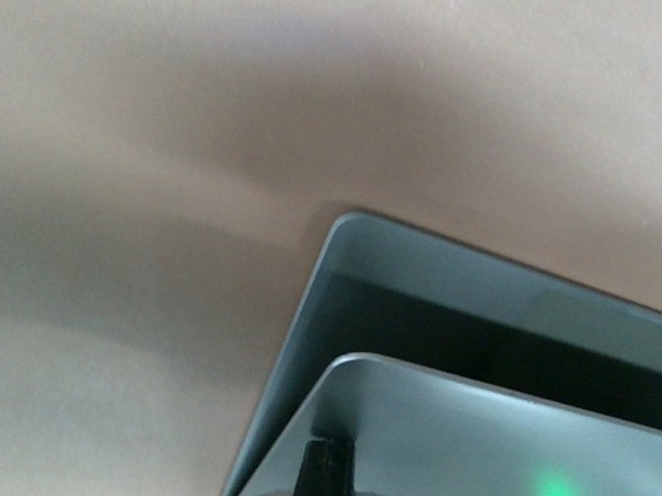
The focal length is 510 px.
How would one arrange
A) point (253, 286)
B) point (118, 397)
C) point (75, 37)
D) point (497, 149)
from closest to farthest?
point (75, 37) → point (497, 149) → point (253, 286) → point (118, 397)

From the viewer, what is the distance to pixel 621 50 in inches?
6.27

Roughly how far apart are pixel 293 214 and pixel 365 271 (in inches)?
1.35

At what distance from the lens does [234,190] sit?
0.175m

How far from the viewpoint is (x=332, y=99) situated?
163 millimetres

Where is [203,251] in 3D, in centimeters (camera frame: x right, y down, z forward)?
(-4.5, 0.1, 18.5)

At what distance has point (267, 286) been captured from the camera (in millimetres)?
194

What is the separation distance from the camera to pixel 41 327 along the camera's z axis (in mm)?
197

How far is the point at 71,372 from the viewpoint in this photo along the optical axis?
0.680 feet

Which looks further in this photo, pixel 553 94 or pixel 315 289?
pixel 315 289

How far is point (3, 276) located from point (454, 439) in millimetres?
166

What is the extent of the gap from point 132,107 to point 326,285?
0.286ft

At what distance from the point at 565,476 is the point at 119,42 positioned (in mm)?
198

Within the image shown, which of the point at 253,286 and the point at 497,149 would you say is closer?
the point at 497,149

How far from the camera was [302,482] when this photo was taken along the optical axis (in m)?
0.131

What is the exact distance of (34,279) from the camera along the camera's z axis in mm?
187

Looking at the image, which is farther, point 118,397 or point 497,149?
point 118,397

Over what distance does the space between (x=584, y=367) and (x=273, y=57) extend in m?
0.181

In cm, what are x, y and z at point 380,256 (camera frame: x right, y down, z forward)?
(1.8, 0.3, 18.7)

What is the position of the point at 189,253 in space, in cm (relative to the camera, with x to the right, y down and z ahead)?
(-5.0, 0.2, 18.5)

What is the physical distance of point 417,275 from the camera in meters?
0.191

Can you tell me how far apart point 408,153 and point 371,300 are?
0.058 metres

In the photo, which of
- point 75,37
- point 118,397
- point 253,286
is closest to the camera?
point 75,37
